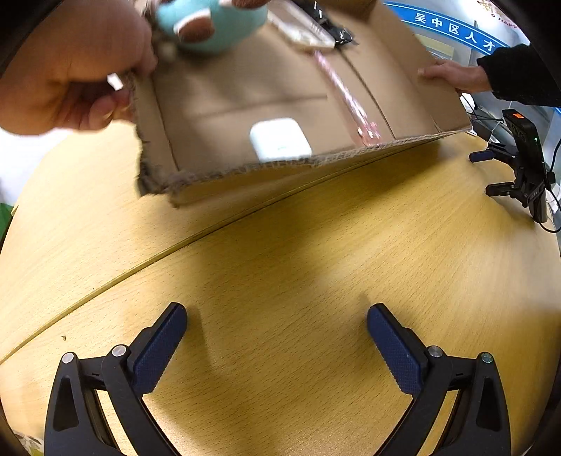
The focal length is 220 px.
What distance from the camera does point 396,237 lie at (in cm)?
15.2

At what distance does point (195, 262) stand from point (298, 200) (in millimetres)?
89

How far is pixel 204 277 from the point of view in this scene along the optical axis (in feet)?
0.42

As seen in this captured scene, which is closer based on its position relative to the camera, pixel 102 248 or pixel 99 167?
pixel 102 248

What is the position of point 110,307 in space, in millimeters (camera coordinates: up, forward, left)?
(-45, 108, 113)

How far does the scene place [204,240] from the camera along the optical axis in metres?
0.14

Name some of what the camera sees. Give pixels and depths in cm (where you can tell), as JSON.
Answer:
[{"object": "blue sign", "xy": [452, 27]}, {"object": "yellow table", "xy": [315, 263], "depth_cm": 13.8}, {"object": "pink stick", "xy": [346, 94]}, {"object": "white earbud case", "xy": [280, 140]}, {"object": "cardboard box", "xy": [245, 87]}, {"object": "teal plush", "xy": [210, 21]}]

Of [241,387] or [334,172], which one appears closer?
[241,387]

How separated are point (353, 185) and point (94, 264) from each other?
22.8 cm

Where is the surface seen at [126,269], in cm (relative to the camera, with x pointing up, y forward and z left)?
(-2.0, 12.4, 10.7)

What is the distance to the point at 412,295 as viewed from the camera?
12.8cm

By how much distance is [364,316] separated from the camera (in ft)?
0.40

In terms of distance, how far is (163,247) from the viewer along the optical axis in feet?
0.45

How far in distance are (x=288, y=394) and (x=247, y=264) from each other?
84 mm

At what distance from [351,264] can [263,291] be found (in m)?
0.06

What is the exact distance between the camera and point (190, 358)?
10.4 cm

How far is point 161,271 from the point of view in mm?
128
